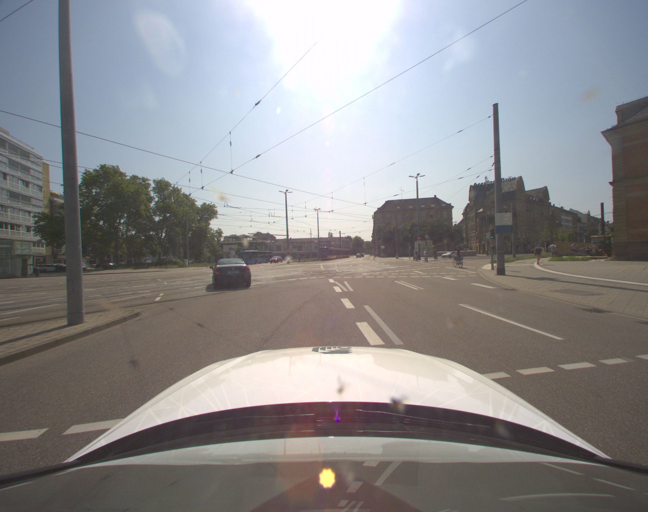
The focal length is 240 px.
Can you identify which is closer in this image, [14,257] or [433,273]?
[433,273]

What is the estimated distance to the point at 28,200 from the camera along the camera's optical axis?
147ft

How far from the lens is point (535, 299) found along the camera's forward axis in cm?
798

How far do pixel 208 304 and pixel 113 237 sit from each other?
5717 cm

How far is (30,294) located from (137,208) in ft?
129

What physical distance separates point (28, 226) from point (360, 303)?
67.8 m

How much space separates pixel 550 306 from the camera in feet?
22.9

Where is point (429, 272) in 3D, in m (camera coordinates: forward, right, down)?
(17.81, 7.39, 1.29)

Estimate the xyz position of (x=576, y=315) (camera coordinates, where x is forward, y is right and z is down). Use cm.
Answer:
(588, 601, 146)

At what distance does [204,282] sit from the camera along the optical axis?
14.7 m

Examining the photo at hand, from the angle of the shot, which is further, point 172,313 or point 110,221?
point 110,221

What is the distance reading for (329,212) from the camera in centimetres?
2320

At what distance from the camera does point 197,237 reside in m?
60.2

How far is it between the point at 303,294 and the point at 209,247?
164 ft

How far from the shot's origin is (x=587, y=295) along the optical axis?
8.09 meters

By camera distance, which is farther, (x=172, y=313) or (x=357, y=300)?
(x=357, y=300)

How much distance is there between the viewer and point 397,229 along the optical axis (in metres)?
77.0

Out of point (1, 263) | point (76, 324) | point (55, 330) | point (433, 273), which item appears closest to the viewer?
point (55, 330)

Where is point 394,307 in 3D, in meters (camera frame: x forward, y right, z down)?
(7.07, 1.93, 1.51)

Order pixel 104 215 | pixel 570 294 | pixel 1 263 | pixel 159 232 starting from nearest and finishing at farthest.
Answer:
pixel 570 294, pixel 1 263, pixel 104 215, pixel 159 232

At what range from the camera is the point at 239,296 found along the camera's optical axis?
8982 millimetres

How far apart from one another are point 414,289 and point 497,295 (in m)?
2.88

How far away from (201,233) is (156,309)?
60744 mm
